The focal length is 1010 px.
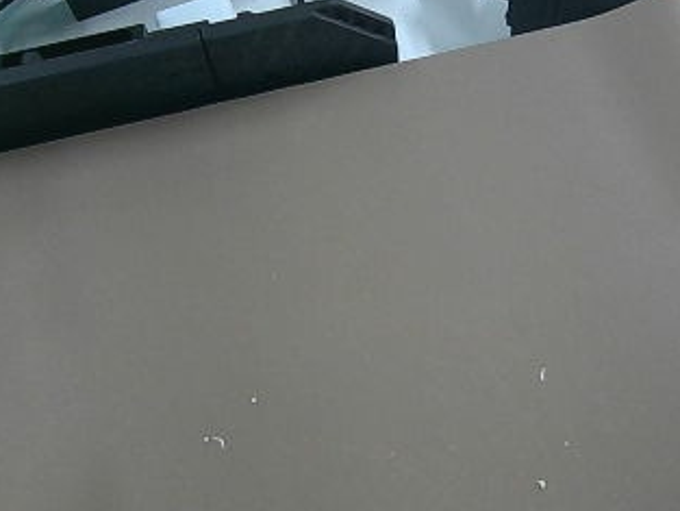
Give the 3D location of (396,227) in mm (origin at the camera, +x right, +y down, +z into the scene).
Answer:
(31, -15, 547)

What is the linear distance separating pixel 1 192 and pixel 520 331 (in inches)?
11.57

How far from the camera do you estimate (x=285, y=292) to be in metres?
0.538

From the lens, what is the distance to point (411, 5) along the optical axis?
2.388 feet

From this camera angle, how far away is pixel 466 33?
712mm

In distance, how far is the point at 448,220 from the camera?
1.792ft

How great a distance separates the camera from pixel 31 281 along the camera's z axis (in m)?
0.553

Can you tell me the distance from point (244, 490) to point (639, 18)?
347mm

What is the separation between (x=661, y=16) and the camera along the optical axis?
1.898 feet

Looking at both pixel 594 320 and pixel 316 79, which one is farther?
pixel 316 79

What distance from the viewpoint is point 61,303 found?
0.547 metres

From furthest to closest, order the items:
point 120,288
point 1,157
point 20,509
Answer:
point 1,157 → point 120,288 → point 20,509

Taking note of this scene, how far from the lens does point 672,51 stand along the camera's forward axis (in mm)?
573

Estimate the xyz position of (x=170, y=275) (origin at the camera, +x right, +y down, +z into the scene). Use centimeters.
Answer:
(-8.9, 1.0, 54.8)

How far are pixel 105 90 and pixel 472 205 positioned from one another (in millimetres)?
210

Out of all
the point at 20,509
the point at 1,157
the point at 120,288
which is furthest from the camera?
the point at 1,157

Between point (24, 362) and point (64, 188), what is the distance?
0.327ft

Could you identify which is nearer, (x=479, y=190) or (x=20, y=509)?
(x=20, y=509)

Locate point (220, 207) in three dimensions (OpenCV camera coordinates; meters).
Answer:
(-0.065, -0.026, 0.561)

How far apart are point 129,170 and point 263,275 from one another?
101 millimetres

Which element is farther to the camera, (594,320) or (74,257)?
(74,257)

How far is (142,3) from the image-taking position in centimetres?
74.7
